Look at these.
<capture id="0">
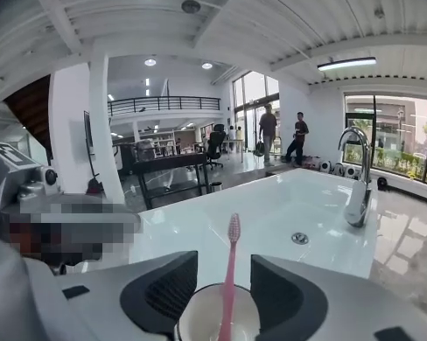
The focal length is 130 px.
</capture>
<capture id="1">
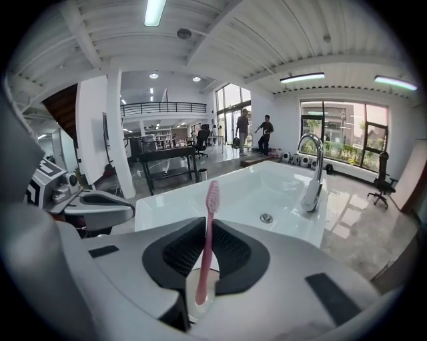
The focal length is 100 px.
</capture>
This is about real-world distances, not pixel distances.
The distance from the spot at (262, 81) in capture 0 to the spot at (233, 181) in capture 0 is 4.66 m.
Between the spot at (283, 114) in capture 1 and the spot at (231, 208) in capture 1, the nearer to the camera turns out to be the spot at (231, 208) in capture 1.
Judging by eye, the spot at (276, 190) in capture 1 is 0.57 m from the camera.
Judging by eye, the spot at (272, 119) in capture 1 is 3.52 m from the camera.
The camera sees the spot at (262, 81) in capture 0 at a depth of 4.73 m.
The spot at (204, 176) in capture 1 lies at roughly 2.17 m from the camera.
